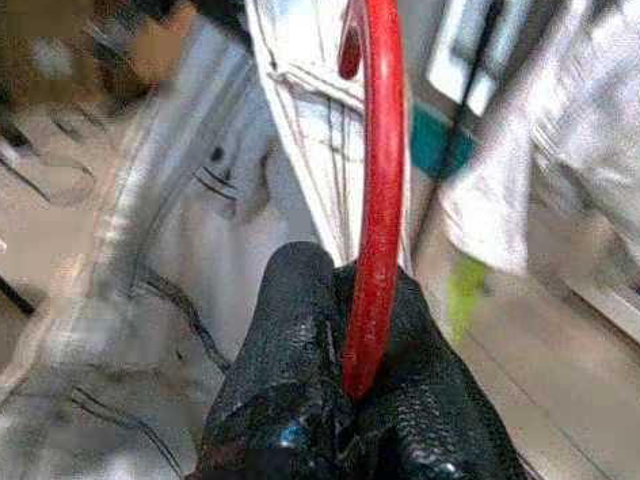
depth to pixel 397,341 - 2.7 inches.
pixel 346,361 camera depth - 2.5 inches.
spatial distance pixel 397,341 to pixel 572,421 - 44.5 inches.
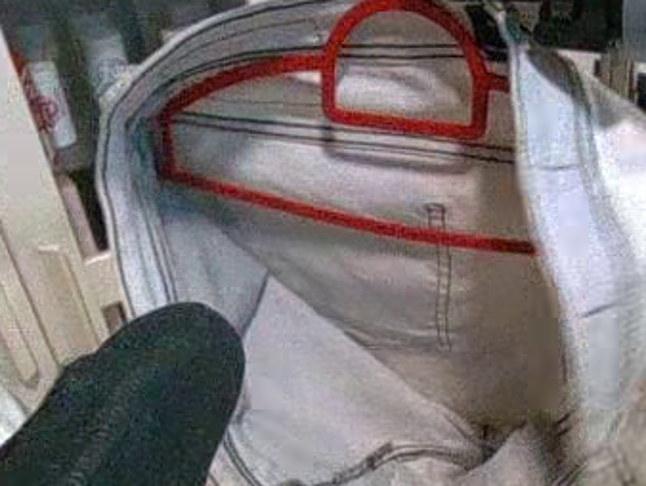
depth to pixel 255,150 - 15.4 inches.
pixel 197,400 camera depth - 3.5 inches.
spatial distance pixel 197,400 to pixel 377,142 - 11.4 inches.
